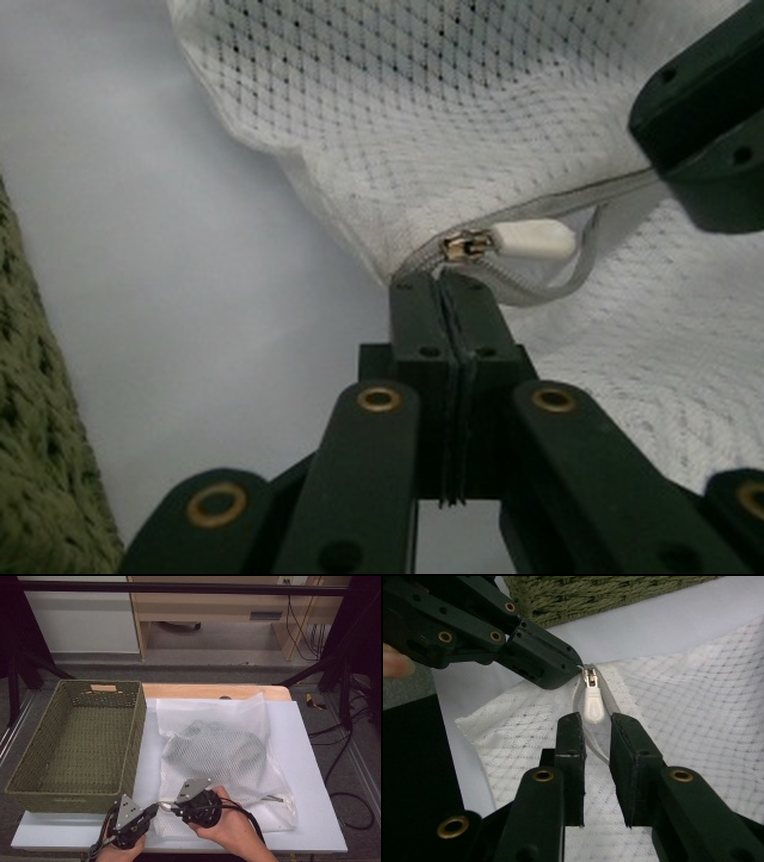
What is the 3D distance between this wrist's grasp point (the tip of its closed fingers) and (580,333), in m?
0.068

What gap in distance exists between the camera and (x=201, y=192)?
0.186 meters

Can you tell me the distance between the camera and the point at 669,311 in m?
0.165

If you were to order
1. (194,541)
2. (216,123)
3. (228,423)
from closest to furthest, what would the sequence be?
1. (194,541)
2. (228,423)
3. (216,123)

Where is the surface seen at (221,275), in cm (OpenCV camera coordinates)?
(-5.1, -0.3, 16.3)

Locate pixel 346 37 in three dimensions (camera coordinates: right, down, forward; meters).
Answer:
(-0.013, -0.097, 0.200)

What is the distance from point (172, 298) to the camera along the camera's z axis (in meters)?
0.156

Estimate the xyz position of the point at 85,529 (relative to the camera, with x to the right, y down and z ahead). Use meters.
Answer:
(-0.054, 0.044, 0.093)

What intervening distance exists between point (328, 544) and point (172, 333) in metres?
0.114

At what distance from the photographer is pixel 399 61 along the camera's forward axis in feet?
0.690

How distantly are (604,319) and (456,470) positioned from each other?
0.338 ft

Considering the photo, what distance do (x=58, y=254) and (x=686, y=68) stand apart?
177 millimetres

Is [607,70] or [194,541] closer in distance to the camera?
[194,541]

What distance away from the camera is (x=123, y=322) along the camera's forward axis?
5.90 inches

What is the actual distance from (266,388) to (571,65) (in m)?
0.188

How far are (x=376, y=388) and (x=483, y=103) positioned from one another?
0.176 meters

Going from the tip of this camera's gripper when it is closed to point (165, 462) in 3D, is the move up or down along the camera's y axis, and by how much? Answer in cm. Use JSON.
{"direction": "down", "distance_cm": 3.5}

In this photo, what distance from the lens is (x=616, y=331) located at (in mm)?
160

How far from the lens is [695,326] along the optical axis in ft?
0.535

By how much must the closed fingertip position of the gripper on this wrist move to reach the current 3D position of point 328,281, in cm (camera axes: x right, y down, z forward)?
(-2.7, -0.9, 5.0)

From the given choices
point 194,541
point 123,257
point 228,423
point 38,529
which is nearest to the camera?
point 194,541

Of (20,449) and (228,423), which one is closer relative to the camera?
(20,449)

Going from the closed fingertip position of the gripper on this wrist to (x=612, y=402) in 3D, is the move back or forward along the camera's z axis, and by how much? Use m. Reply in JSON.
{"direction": "forward", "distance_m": 0.025}

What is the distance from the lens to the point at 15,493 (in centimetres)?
7.2

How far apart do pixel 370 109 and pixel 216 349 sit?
0.118 m

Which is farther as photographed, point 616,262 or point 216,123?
point 216,123

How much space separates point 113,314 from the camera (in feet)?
0.496
